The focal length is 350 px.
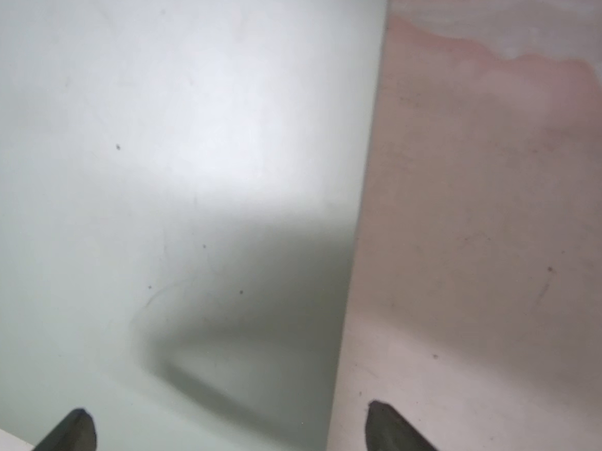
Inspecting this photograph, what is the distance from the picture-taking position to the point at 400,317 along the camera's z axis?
0.524 ft

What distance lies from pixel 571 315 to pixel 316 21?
5.82 inches

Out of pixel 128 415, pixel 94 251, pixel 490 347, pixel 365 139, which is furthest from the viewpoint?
pixel 490 347

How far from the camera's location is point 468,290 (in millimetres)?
159

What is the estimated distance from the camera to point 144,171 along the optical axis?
81 millimetres

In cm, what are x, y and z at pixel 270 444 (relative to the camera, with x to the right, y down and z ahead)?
(-1.0, 6.5, 10.9)

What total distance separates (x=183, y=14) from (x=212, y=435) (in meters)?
0.12

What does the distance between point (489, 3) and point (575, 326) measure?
0.13 m

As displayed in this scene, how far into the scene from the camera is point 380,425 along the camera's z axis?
0.09 metres

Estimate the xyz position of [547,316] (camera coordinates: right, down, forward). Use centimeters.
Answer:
(9.1, 3.3, 15.5)

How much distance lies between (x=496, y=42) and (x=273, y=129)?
0.485 ft

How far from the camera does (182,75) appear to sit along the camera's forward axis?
0.07 metres

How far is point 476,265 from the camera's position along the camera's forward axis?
16.0 centimetres

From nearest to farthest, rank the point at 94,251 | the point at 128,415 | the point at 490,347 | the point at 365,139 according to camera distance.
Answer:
the point at 365,139
the point at 94,251
the point at 128,415
the point at 490,347

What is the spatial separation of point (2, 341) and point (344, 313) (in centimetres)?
14.7

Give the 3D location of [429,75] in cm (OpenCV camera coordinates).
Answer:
(5.6, -6.4, 17.6)

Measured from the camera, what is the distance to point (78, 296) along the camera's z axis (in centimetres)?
10.4

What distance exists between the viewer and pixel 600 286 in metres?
0.15

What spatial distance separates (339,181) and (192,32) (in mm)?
41

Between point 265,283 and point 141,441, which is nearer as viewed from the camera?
point 265,283

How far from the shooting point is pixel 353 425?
15.4cm

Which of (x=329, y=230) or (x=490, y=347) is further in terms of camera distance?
(x=490, y=347)

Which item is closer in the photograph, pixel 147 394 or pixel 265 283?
pixel 265 283
